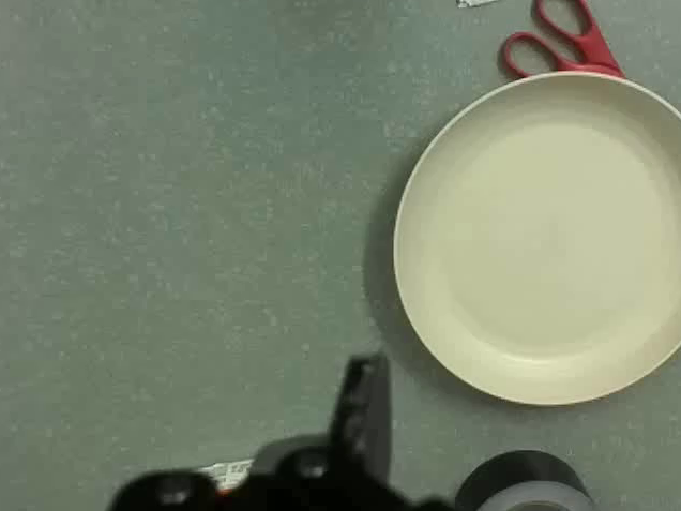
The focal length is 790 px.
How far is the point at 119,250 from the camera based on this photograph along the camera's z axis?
61.3cm

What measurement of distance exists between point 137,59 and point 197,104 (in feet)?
0.161

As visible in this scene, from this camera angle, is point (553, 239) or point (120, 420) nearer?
point (553, 239)

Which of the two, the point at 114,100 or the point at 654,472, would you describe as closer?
the point at 114,100

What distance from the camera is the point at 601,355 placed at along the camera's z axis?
1.988 feet

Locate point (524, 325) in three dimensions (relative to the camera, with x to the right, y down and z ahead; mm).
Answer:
(146, 55, 610)

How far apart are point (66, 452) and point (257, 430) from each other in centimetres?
15.1

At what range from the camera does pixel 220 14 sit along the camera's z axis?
56.9 centimetres

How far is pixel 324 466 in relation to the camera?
0.116 metres

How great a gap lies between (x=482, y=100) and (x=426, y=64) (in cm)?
5.1

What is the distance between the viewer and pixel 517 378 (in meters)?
0.604

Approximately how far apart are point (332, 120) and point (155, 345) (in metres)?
0.222

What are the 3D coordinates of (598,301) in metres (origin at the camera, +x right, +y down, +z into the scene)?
(0.205, 0.037, 0.604)

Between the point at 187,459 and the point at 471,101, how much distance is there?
0.364 metres

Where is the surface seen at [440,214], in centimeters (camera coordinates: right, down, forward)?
(7.6, -3.1, 59.0)

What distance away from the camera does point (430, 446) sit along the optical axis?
641 millimetres

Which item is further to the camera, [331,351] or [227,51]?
[331,351]

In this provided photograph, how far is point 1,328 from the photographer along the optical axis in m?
0.630

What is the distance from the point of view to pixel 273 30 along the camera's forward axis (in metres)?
0.571

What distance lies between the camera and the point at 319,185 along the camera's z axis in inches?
23.51

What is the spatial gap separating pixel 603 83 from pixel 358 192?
19.5 cm
